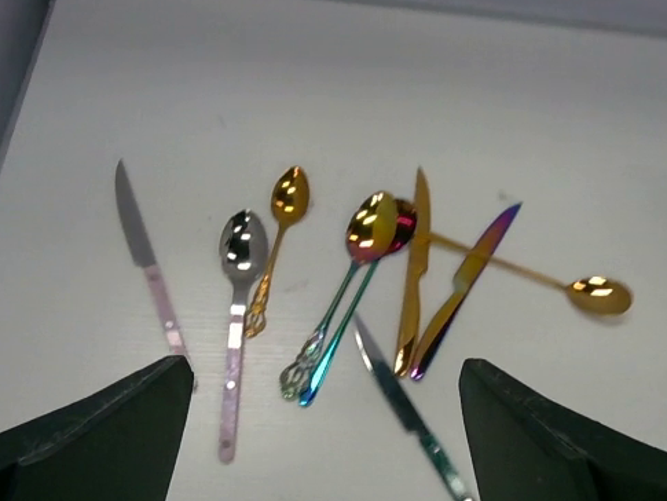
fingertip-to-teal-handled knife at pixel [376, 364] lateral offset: Right 30 mm
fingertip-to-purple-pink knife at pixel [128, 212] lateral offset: Left 191 mm
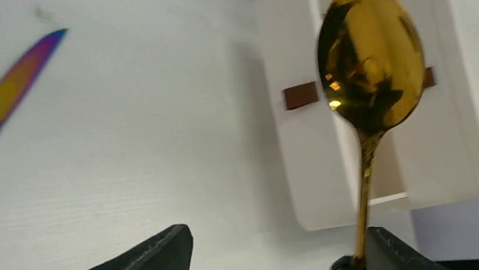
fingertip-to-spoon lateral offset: Right 34 mm
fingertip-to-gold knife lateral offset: Left 219 mm
